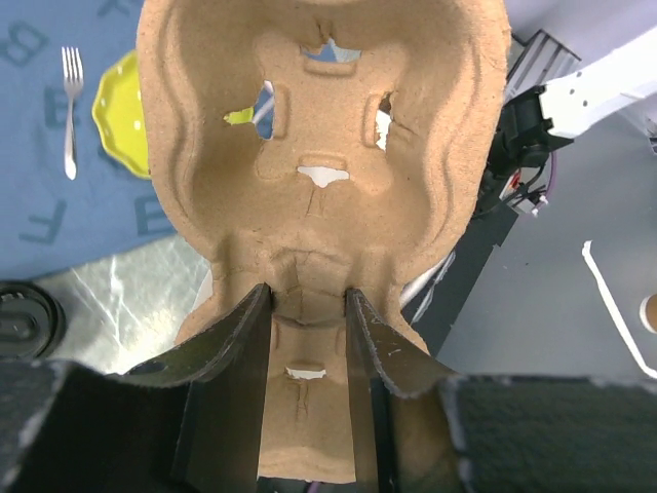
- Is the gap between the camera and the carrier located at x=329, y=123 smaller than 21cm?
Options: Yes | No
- Yes
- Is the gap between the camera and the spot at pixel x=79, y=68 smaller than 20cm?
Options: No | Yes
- No
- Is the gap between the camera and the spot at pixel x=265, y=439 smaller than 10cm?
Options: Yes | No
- No
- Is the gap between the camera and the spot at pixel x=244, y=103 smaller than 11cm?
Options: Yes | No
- No
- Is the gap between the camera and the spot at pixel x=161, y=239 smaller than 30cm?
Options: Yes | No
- No
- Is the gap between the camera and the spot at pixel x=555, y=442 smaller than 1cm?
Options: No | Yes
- No
